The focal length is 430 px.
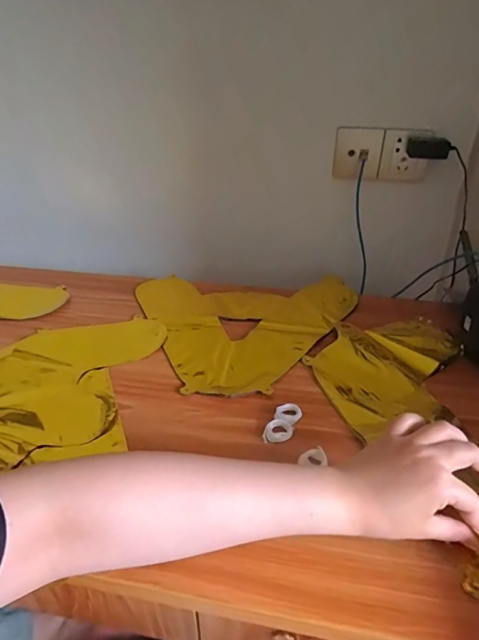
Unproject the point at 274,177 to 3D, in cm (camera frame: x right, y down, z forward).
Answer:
(7.1, -28.9, 87.2)

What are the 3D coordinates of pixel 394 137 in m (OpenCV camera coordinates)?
(0.282, -0.331, 0.780)

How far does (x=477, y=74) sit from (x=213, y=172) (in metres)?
0.603

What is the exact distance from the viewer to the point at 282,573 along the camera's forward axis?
0.371 metres

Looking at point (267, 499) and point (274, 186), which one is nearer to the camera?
point (267, 499)

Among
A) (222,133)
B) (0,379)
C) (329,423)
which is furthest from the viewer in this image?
(222,133)

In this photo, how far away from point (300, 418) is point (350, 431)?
2.35 inches

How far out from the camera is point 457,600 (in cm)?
35.1

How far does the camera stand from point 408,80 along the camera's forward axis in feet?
2.911

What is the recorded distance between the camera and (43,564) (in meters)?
0.296

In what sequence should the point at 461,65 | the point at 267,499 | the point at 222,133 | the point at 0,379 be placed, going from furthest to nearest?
1. the point at 461,65
2. the point at 222,133
3. the point at 0,379
4. the point at 267,499

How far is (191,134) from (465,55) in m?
0.606

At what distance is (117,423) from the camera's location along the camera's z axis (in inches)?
20.72

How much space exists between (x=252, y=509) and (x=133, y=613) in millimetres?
250

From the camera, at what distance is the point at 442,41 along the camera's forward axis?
0.844 metres

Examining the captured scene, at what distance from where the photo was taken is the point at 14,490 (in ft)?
0.967

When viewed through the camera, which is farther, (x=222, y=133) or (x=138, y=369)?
(x=222, y=133)

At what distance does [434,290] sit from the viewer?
843 millimetres

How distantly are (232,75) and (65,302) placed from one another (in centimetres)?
48.1

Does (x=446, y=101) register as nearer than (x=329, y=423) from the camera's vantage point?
No

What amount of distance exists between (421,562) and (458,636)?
0.181 feet

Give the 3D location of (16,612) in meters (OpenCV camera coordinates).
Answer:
(-0.280, 0.367, 0.537)

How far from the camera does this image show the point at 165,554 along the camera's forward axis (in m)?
0.332
